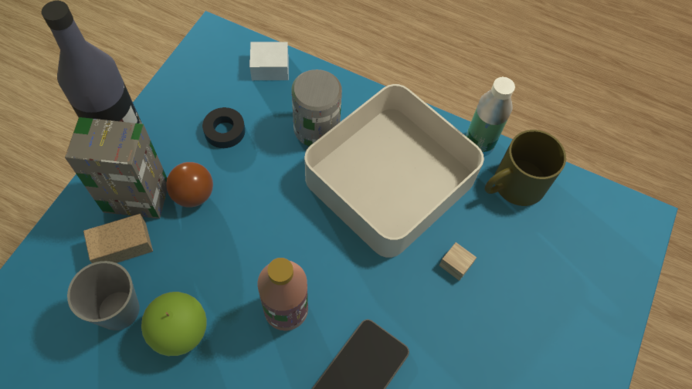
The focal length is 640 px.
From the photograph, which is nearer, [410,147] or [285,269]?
[285,269]

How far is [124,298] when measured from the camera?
34.81 inches

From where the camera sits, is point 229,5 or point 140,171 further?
point 229,5

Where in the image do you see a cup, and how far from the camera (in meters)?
[103,295], 0.877 meters

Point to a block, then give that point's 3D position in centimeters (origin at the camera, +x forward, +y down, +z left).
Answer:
(457, 261), at (90.5, 9.5, -15.9)

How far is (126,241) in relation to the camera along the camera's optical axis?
0.888m

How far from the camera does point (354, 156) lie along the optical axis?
1.004m

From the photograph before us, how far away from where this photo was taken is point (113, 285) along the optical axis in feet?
2.856

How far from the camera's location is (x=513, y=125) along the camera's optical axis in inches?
86.01

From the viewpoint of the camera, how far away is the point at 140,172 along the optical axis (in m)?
0.835

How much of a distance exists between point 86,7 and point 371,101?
1.773m

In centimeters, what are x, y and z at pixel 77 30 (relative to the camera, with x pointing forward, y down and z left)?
(76.1, -19.6, 32.1)

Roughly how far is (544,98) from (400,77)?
1.684 ft

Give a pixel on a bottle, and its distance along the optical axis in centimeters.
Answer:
(87, 71), 79.7 centimeters

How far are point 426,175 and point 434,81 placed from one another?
1329 millimetres

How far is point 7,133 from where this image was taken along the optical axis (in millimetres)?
2087

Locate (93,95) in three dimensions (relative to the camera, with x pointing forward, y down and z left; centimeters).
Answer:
(81.8, -12.8, 32.4)

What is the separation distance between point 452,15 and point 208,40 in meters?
1.506

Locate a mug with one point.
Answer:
(533, 160)

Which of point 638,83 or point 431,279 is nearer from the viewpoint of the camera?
point 431,279

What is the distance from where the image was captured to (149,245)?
901mm
